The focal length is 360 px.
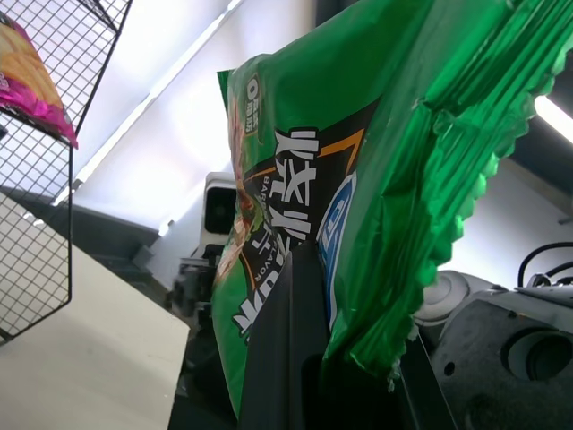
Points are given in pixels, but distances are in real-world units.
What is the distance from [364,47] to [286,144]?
3.8 cm

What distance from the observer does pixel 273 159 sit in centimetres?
11.6

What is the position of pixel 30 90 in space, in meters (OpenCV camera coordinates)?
(-0.212, -0.106, 0.289)

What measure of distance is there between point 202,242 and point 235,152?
13.7cm

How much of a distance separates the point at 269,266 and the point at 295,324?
54mm

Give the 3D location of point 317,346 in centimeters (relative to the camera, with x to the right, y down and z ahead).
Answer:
(0.6, 2.3, 6.3)

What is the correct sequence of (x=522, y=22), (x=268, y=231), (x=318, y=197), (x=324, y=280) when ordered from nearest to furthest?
(x=522, y=22) < (x=324, y=280) < (x=318, y=197) < (x=268, y=231)

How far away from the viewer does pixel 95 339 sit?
477mm

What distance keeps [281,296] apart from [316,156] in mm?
40

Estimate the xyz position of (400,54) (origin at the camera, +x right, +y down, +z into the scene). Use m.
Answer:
(0.023, -0.033, 0.070)

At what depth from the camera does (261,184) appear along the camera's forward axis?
12.4 centimetres

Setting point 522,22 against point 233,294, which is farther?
point 233,294

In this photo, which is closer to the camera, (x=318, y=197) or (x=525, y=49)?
(x=525, y=49)

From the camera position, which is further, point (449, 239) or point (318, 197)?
point (318, 197)

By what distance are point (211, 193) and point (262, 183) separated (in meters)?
0.151

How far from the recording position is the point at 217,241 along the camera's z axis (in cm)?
27.3

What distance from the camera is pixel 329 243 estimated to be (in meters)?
0.078

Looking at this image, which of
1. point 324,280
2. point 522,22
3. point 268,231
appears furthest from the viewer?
point 268,231

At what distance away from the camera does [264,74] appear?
11.6 centimetres

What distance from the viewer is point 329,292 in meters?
0.070

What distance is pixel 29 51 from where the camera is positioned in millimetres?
323

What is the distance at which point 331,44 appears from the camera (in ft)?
0.287
